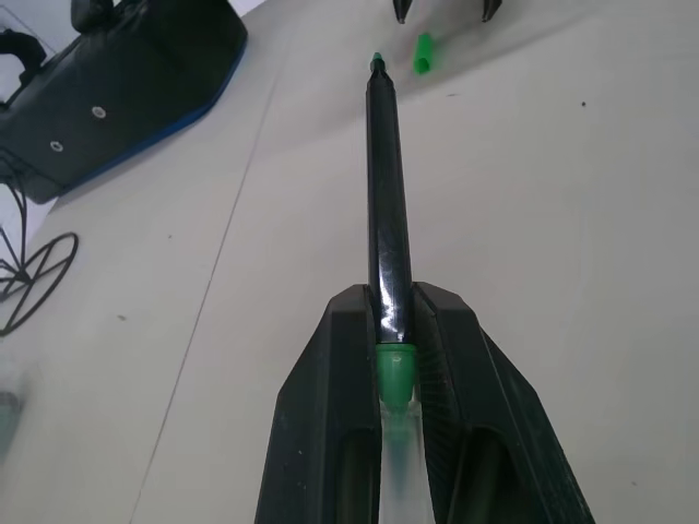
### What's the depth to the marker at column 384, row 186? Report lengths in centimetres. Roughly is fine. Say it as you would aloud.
eleven centimetres

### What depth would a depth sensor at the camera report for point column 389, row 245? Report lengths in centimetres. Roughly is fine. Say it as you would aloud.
ten centimetres

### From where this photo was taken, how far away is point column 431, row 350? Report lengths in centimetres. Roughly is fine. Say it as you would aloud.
seven centimetres

